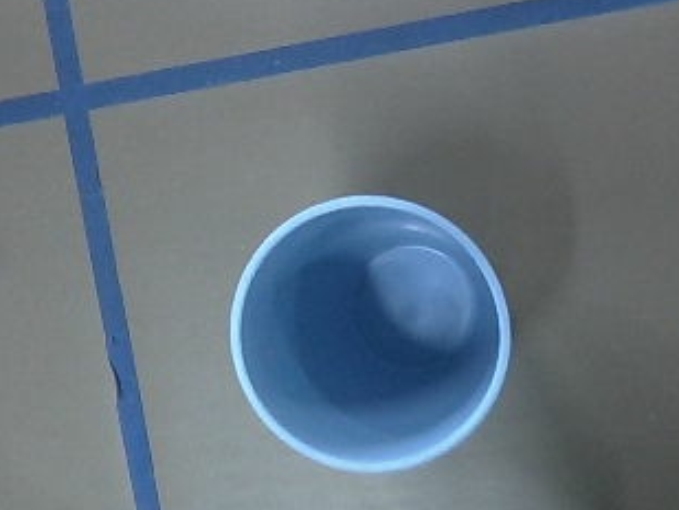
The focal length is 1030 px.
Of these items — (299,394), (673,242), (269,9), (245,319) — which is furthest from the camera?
(269,9)

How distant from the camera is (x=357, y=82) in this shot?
0.383 metres

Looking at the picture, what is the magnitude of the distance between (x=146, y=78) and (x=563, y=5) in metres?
0.156

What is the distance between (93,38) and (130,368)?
0.125 metres

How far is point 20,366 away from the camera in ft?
1.356

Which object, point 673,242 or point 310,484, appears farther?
point 310,484

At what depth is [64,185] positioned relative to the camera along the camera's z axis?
1.330ft

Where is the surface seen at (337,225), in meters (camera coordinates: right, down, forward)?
(0.000, -0.009, 0.320)

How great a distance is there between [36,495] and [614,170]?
0.845 ft

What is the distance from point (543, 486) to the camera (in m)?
0.377

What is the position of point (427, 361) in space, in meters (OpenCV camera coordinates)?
(0.033, 0.040, 0.383)

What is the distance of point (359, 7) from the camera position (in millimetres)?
381

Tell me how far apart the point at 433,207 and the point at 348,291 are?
0.044 meters

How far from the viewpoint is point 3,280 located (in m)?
0.413

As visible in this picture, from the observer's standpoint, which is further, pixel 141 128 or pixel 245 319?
pixel 141 128

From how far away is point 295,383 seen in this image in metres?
0.321

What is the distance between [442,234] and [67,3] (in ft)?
0.580

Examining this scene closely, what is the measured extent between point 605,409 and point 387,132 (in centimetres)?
13.0

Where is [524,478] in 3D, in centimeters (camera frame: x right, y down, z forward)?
(6.9, 8.4, 37.8)

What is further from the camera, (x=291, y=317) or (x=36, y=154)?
(x=36, y=154)

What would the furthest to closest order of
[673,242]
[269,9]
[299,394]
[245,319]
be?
[269,9] > [673,242] > [299,394] > [245,319]

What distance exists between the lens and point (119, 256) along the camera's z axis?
403 mm

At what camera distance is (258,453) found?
397 mm
